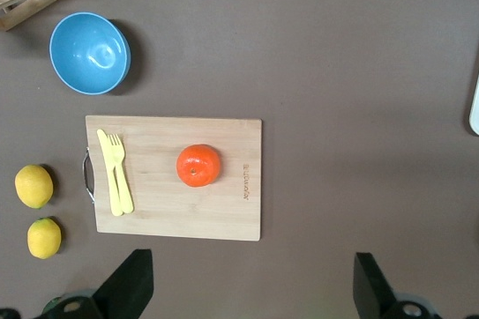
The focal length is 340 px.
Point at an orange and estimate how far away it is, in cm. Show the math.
Pixel: (198, 165)
Endpoints: (176, 165), (220, 165)
Size in the image = 220 - 176 = 44 px
True size ≈ 7.6 cm
Distance = focal length * true size / size in the image = 340 * 7.6 / 44 = 58.7 cm
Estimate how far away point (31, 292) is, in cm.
73.7
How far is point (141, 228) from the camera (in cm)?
67.7
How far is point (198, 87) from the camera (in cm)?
62.4
